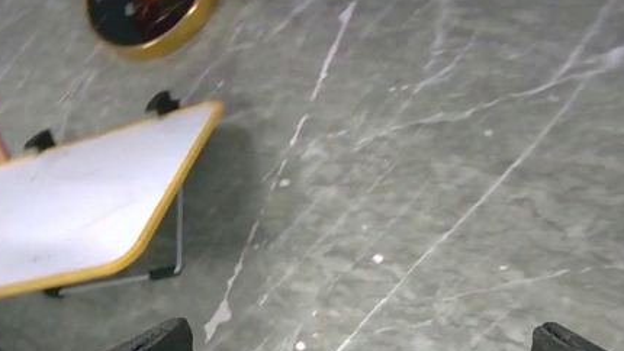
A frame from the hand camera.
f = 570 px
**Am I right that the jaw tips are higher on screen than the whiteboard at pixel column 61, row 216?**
No.

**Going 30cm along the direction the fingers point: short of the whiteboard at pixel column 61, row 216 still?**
no

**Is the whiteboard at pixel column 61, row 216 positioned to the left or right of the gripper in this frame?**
The answer is left.

